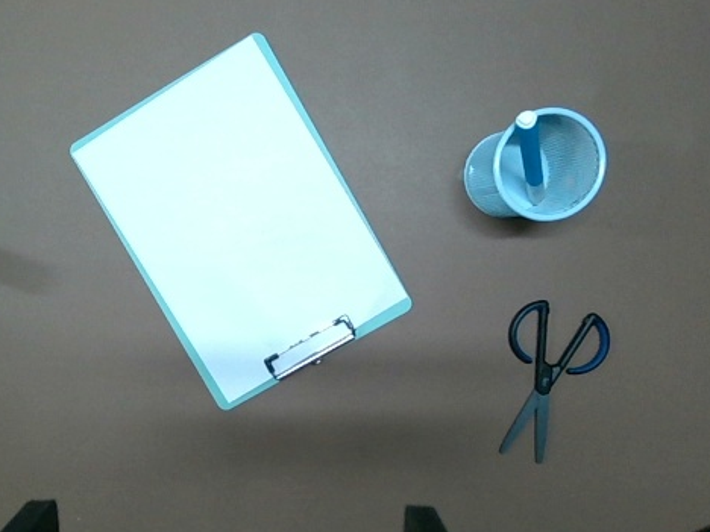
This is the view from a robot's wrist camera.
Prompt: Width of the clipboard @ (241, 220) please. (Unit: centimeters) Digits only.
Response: 22.4

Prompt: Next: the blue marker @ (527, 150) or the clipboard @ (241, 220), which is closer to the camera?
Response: blue marker

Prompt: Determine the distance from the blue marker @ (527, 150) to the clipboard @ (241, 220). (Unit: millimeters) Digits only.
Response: 265

